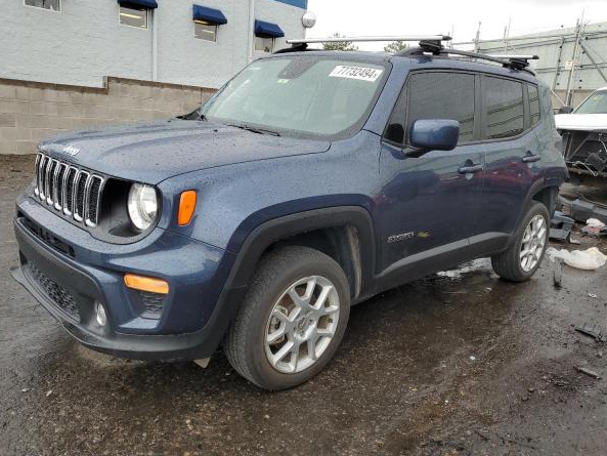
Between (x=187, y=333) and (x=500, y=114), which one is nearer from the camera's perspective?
(x=187, y=333)

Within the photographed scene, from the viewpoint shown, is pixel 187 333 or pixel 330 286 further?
pixel 330 286

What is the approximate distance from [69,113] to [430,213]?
8810mm

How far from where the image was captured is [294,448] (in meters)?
2.37

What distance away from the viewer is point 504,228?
4.24 meters

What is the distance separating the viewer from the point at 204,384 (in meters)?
2.83

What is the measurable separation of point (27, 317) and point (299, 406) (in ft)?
6.79

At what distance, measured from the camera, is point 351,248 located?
2.94 meters

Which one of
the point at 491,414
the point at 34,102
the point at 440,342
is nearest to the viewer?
the point at 491,414

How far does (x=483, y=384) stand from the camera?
302 cm

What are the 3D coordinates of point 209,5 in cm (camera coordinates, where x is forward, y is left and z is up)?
(1568, 292, 688)

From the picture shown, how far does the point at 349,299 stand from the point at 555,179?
289 centimetres

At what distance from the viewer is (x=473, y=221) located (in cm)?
380

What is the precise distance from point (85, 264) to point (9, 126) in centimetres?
851

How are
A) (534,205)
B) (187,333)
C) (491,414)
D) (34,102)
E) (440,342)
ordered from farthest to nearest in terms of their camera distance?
1. (34,102)
2. (534,205)
3. (440,342)
4. (491,414)
5. (187,333)

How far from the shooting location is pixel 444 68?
358 centimetres

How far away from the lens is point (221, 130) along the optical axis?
3066mm

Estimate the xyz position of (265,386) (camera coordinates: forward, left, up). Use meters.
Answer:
(2.68, 0.20, -0.84)

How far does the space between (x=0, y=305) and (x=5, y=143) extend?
6.93 m

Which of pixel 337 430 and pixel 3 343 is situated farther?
pixel 3 343

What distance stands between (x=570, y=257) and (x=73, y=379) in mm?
5145

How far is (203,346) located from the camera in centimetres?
237

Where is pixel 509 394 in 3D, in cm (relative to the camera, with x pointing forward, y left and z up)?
(293, -119, -96)
